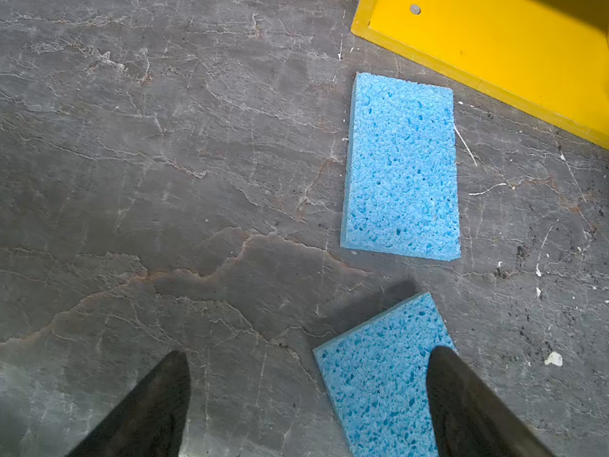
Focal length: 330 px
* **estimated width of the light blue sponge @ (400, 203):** 3.0 inches.
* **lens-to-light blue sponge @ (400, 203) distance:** 8.6 inches.
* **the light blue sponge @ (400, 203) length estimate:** 4.8 inches.
